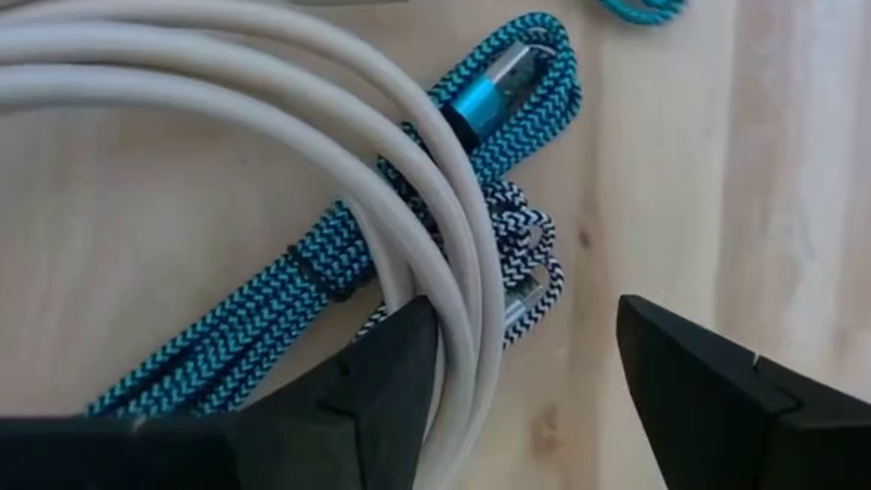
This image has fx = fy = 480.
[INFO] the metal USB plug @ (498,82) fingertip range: 5.4 centimetres
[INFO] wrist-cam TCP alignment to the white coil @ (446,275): 1.7 centimetres left, then 1.1 centimetres up
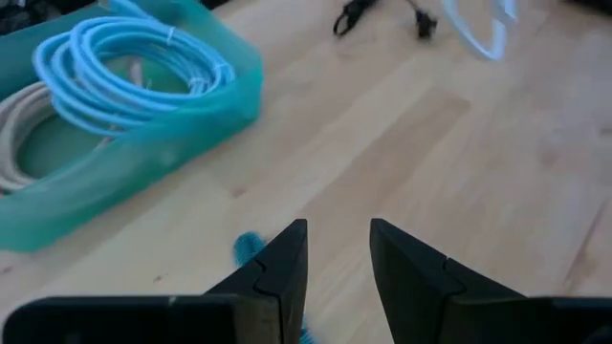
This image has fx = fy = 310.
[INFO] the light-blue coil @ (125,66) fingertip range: 29.3 centimetres
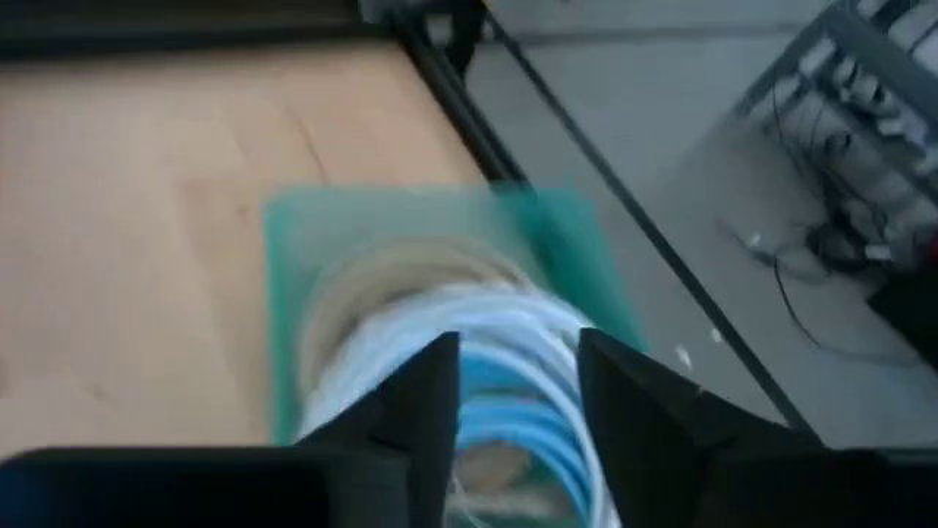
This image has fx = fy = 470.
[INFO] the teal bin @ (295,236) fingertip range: 20.8 centimetres
